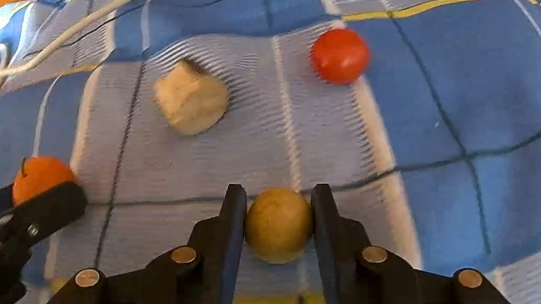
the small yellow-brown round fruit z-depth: 0.100m
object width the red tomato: 0.029m
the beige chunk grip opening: 0.031m
